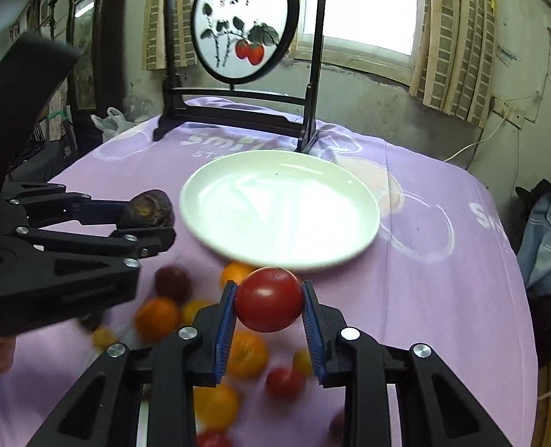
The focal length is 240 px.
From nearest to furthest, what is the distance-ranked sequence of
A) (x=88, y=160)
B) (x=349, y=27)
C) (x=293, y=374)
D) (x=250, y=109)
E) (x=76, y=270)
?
(x=76, y=270) < (x=293, y=374) < (x=88, y=160) < (x=250, y=109) < (x=349, y=27)

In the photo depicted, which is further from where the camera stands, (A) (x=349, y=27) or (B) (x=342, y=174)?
(A) (x=349, y=27)

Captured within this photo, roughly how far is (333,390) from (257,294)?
147 mm

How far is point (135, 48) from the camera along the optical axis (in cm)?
103.7

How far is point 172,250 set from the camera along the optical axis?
0.271m

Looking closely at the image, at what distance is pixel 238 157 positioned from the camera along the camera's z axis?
0.386 metres

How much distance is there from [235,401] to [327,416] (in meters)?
0.080

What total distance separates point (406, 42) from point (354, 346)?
1164 millimetres

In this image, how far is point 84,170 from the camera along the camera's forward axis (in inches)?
15.11

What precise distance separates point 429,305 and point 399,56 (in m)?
0.992

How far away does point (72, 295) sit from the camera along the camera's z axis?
64mm

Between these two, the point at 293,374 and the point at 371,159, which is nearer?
the point at 293,374

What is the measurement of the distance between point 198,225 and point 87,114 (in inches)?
66.35

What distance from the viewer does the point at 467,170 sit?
2.696ft

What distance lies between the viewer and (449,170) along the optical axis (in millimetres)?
450

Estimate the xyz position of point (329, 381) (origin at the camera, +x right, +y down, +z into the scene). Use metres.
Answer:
(0.017, 0.048, 0.061)

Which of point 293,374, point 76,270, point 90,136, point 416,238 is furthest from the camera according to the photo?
point 90,136

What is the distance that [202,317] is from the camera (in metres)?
0.088

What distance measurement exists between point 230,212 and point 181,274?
126mm

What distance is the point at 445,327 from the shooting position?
0.672 ft

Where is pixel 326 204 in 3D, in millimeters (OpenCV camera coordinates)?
(73, -28, 345)

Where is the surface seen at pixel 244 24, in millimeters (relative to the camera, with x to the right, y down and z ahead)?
(-55, -368, 336)

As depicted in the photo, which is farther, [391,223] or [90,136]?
[90,136]
